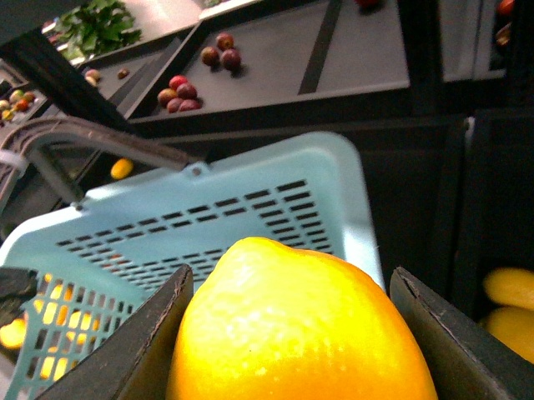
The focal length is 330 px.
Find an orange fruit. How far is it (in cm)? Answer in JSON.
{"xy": [286, 322], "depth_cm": 6.8}
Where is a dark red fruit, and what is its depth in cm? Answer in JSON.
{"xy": [186, 91], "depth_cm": 121.4}
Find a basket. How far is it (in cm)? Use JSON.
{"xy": [103, 254], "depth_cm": 38.9}
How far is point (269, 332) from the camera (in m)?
0.067
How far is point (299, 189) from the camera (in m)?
0.274
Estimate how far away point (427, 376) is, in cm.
7.4
